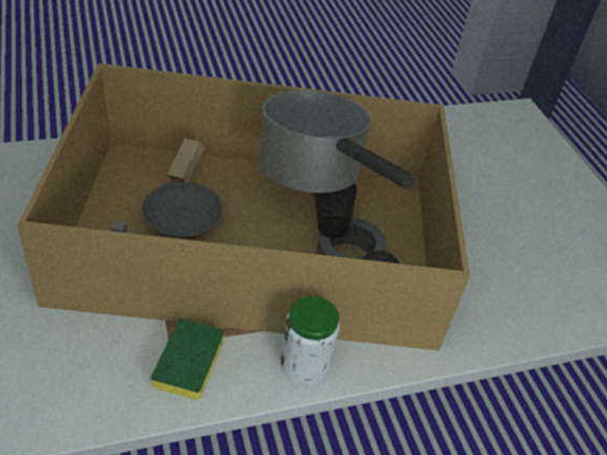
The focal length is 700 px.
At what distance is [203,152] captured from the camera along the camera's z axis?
1.307 m

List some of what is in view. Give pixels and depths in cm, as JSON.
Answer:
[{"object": "bowl", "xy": [182, 210], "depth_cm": 119.3}, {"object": "cup", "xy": [335, 211], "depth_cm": 108.4}, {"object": "sponge", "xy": [188, 359], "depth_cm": 95.7}, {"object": "box", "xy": [185, 161], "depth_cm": 119.9}]

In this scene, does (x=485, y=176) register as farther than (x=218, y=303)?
Yes

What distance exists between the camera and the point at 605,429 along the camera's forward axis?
1985 mm

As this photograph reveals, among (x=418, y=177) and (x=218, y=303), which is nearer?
(x=218, y=303)

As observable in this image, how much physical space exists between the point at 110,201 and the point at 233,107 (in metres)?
0.269

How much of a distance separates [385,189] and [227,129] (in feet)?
1.020

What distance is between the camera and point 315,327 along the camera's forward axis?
35.54 inches

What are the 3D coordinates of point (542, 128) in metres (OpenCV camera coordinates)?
(0.514, -0.213, 1.498)

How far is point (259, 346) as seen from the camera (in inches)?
40.06

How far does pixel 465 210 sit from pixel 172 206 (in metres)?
0.531

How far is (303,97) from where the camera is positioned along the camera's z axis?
45.53 inches

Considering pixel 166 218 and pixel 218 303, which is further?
pixel 166 218

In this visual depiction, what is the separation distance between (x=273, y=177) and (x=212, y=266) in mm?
206

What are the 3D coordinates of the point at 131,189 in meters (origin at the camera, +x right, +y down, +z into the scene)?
(-0.301, -0.066, 1.221)

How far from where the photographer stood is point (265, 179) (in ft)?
4.197

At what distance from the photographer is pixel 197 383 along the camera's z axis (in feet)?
3.057

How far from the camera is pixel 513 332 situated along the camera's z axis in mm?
1087
